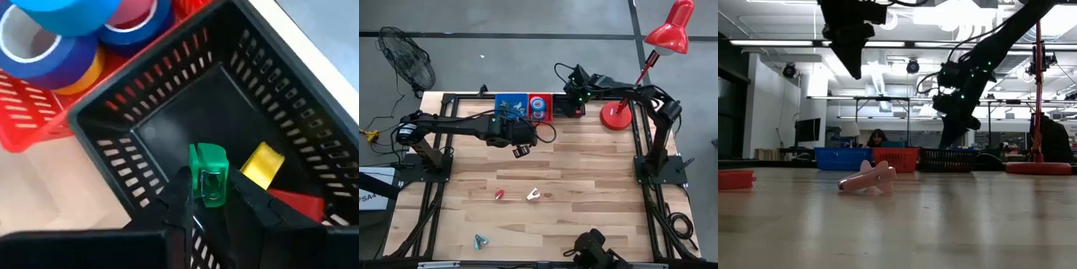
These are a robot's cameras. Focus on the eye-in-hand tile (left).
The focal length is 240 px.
distance camera to point (259, 98) - 16.2cm
camera-to-point (310, 216) distance - 13.9cm
sensor-to-black basket located at (302, 149) distance - 15.3cm
3D dist the black basket located at (302, 149) to the yellow stapler located at (263, 164) - 3.0cm
point (310, 216) / point (182, 207) distance - 10.9cm
